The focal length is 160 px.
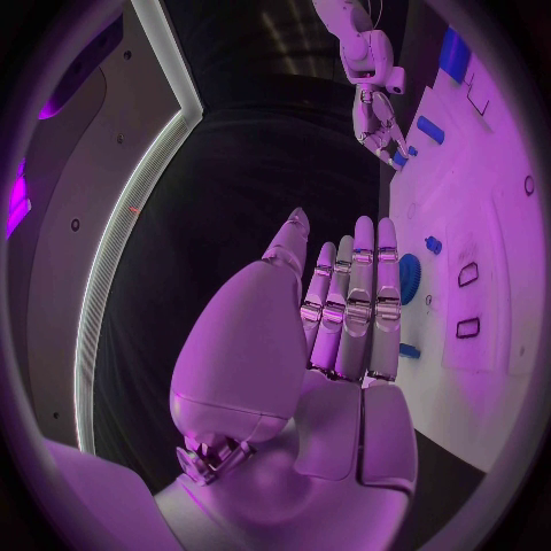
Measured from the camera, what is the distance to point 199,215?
0.849 metres

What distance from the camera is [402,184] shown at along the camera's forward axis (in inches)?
10.03

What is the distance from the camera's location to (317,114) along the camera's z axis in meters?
0.924

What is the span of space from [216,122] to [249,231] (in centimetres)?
109.5

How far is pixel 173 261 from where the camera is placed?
2.646ft

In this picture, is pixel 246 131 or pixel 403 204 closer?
pixel 403 204

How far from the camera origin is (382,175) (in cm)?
35.8

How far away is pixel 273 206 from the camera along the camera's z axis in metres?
0.782

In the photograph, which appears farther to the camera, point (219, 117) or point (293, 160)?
point (219, 117)

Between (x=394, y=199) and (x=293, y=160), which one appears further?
(x=293, y=160)

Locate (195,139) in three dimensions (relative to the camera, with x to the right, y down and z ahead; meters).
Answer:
(-0.750, -0.994, 1.085)

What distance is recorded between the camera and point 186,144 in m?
1.097

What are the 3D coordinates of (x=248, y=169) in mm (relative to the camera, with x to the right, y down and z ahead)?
(-186, -531, 870)

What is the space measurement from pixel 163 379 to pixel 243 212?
34.70 inches

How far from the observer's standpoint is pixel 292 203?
30.22 inches

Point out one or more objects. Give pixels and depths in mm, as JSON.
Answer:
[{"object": "gear", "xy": [409, 279], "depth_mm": 200}]

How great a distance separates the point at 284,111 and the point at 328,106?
369mm

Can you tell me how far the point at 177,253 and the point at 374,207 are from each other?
3.687 ft
